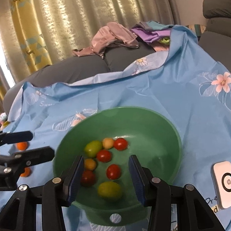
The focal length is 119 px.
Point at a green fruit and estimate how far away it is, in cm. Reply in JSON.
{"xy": [93, 148], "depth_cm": 24.9}
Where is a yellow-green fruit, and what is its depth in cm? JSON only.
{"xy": [110, 189], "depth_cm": 16.4}
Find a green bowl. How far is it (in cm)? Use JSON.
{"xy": [156, 130], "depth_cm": 21.3}
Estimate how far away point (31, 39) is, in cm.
68.1
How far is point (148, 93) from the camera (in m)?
0.424
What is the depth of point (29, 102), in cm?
56.5
